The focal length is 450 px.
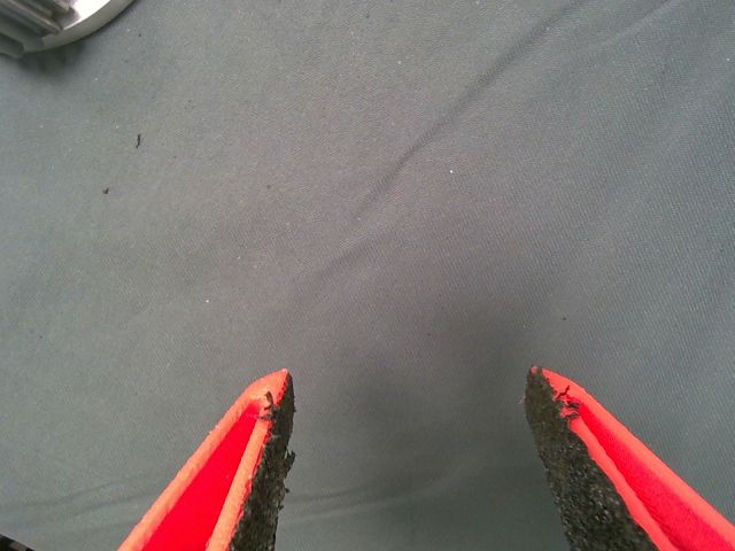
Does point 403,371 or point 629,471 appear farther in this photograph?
point 403,371

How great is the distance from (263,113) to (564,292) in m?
0.13

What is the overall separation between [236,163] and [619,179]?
0.14m

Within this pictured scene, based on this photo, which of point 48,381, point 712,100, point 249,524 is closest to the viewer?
point 249,524

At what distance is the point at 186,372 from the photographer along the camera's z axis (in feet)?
0.56

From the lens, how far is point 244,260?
0.538 feet

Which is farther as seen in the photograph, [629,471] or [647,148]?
[647,148]

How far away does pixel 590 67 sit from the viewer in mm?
151

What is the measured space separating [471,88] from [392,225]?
0.06 m

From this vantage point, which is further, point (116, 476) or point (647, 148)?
point (116, 476)

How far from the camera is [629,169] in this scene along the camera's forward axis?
155 millimetres

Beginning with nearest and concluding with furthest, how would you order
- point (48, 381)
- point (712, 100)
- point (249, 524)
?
point (249, 524), point (712, 100), point (48, 381)

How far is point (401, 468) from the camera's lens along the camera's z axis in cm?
17.1

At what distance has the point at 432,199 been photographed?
6.26 inches

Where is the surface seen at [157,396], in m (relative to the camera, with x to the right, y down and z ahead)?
(-0.083, 0.044, 0.172)

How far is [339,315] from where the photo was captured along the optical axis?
0.17 m

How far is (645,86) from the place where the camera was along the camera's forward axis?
0.497 ft

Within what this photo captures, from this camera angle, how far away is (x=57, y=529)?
0.18 meters

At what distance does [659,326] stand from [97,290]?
0.693 ft

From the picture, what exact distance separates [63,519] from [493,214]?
21.0cm

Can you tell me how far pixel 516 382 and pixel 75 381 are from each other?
0.561 feet

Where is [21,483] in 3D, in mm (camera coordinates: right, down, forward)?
(-142, 82, 178)

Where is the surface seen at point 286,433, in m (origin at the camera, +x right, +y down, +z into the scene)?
(-0.016, 0.028, 0.084)
